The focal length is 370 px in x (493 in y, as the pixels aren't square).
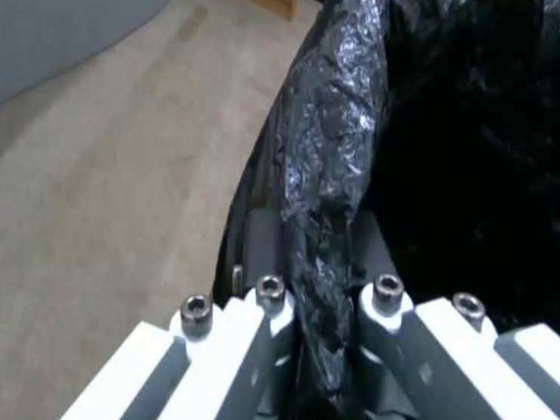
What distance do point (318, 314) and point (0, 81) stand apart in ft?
2.575

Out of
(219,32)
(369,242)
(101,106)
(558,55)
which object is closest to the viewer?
(369,242)

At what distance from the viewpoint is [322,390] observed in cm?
8.7

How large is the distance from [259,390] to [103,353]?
485 millimetres

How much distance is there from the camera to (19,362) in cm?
45.0

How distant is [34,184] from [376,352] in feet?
2.212

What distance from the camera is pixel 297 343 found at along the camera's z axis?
0.314 feet

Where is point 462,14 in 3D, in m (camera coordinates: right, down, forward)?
(0.073, -0.059, 0.147)

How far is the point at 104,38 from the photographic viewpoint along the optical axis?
0.877m

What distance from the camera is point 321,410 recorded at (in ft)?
0.290

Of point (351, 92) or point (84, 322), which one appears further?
point (84, 322)

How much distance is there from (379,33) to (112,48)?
94.5 cm

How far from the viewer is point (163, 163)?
2.418 ft

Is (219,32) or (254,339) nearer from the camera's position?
(254,339)

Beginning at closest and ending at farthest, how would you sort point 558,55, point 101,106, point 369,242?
point 369,242, point 558,55, point 101,106

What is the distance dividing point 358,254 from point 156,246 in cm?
56.4

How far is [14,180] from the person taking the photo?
592 mm

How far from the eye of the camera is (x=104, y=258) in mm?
571

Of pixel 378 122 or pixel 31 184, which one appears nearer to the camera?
pixel 378 122

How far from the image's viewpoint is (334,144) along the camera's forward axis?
4.21 inches

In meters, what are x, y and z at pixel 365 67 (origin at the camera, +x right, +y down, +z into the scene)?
(0.027, -0.033, 0.115)

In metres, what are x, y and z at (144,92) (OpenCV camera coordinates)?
(-0.319, -0.206, 0.852)

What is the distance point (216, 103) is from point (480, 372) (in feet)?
2.999
